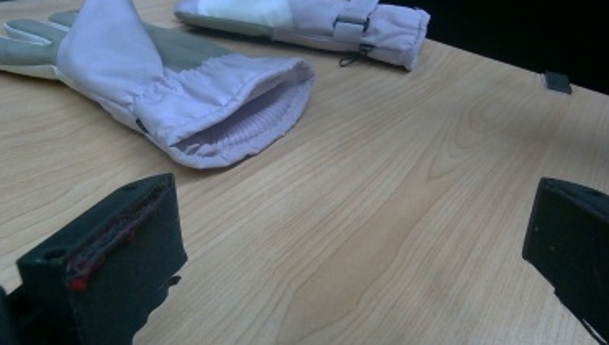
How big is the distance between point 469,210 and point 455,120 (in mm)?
100

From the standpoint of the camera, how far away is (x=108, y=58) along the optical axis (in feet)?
0.724

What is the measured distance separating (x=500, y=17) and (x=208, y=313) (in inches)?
16.27

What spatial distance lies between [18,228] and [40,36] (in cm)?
18.4

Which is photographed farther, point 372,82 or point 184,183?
point 372,82

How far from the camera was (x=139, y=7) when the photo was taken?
418mm

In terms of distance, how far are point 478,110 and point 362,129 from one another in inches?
4.22

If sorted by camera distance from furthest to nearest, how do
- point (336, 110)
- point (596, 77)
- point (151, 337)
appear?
point (596, 77)
point (336, 110)
point (151, 337)

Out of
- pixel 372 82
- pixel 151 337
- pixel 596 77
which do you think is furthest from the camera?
pixel 596 77

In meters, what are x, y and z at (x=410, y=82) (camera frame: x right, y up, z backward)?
(0.093, 0.079, -0.311)

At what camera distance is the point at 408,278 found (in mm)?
150

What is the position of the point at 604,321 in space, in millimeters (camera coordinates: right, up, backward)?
(58, -29, -66)

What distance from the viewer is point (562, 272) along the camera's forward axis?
0.076 meters

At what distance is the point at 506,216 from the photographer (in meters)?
0.184

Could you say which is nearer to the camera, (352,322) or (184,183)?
(352,322)

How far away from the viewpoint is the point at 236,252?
15.5 centimetres

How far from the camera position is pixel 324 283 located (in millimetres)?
145

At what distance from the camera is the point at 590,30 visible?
0.330 m

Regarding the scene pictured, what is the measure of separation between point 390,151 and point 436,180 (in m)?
0.035

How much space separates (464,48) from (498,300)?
1.150ft

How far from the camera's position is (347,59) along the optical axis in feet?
1.111

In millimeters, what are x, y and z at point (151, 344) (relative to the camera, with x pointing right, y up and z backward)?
(-52, -59, -122)

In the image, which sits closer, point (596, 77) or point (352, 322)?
point (352, 322)
